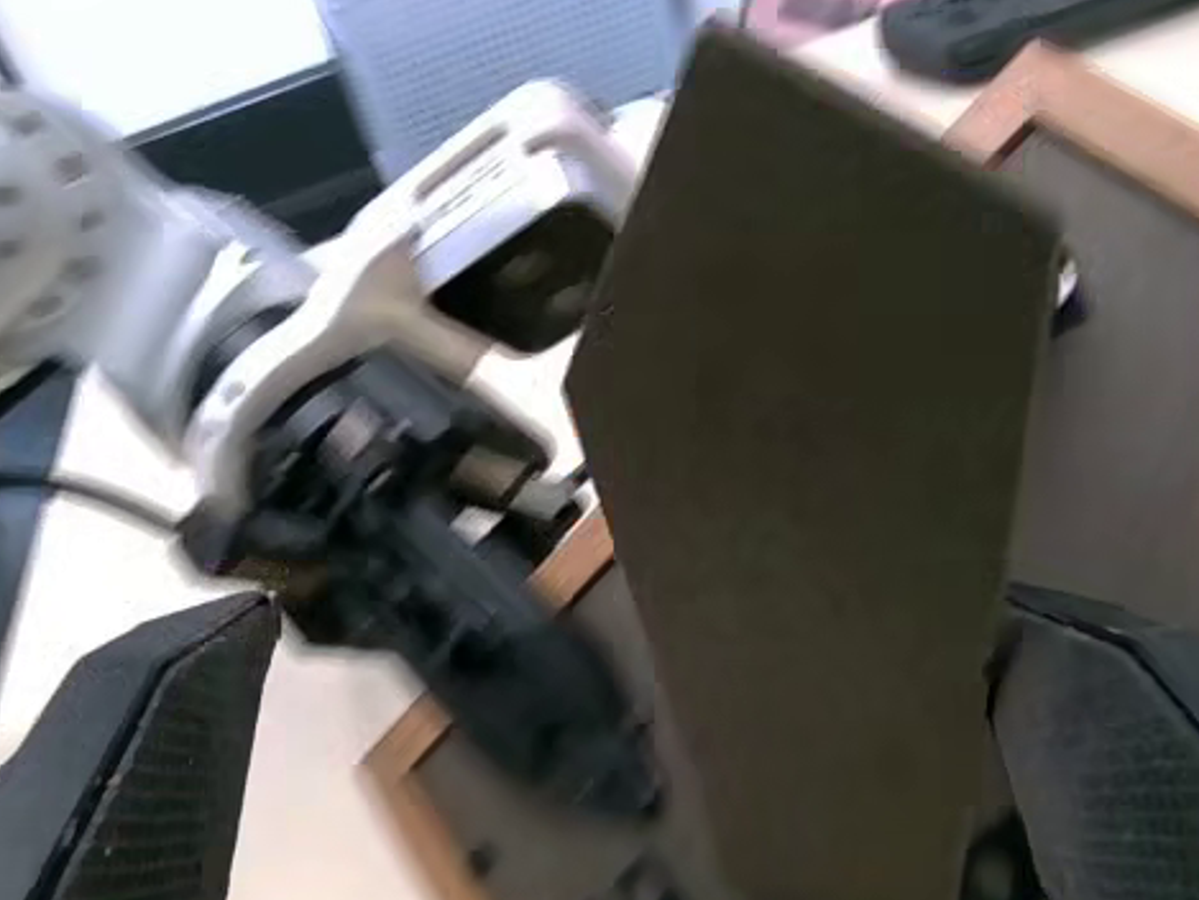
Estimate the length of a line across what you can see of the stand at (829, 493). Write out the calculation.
Actual size ≈ 4.2 cm
Endpoints: (590, 457), (1012, 522)
Size in pixels = √((1012 − 590)² + (522 − 457)²) = 427 px
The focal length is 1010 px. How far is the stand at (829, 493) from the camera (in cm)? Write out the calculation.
Distance = focal length × actual size / size in pixels = 1010 × 4.2 / 427 = 9.9 cm
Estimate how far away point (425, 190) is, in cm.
22.5
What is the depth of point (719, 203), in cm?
8.7
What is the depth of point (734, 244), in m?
0.088
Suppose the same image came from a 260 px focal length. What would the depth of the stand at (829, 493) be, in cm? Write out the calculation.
Distance = focal length × actual size / size in pixels = 260 × 4.2 / 427 = 2.6 cm
